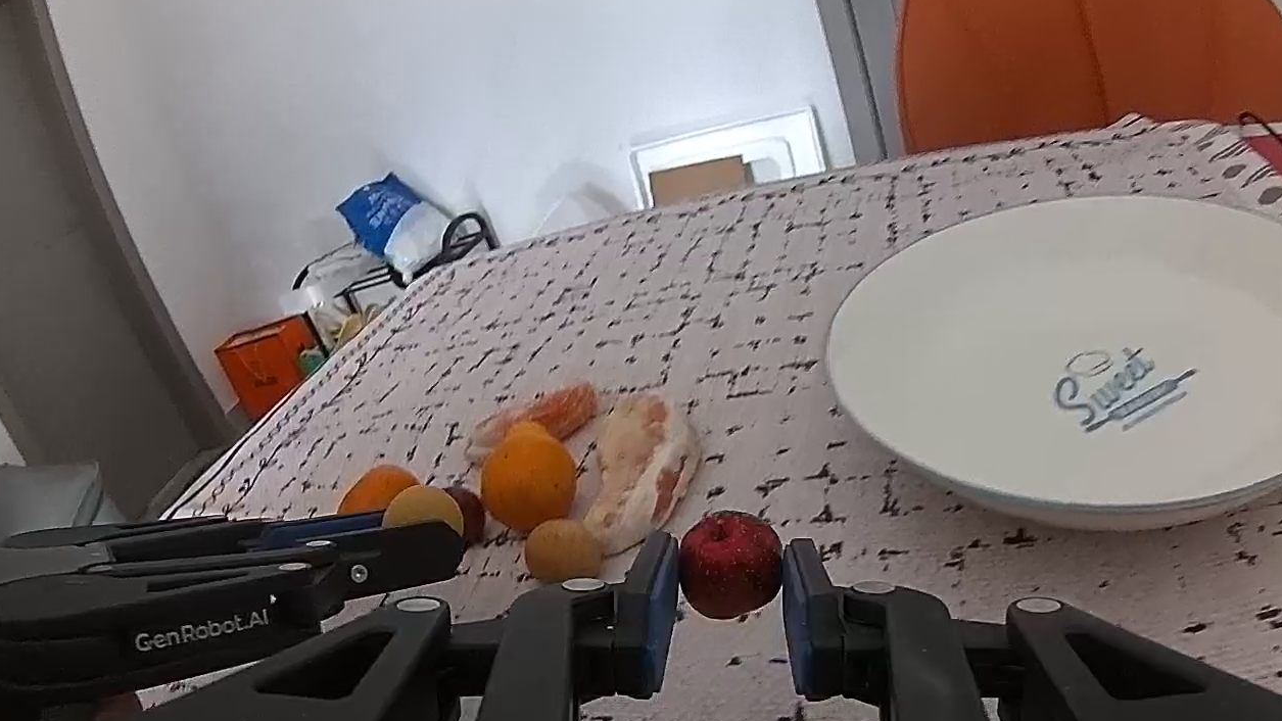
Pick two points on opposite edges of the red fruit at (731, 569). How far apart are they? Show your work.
True span ≈ 2.0 cm
Opposite edges: (731, 512), (731, 618)
Span in the image = 618 - 512 = 106 px
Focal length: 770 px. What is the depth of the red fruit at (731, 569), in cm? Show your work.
Distance = focal length * true span / span in the image = 770 * 2.0 / 106 = 14.5 cm
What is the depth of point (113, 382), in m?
2.00
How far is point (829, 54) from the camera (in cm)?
164.1
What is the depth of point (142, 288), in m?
2.12
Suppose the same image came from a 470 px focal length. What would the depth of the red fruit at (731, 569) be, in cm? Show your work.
Distance = focal length * true span / span in the image = 470 * 2.0 / 106 = 8.9 cm
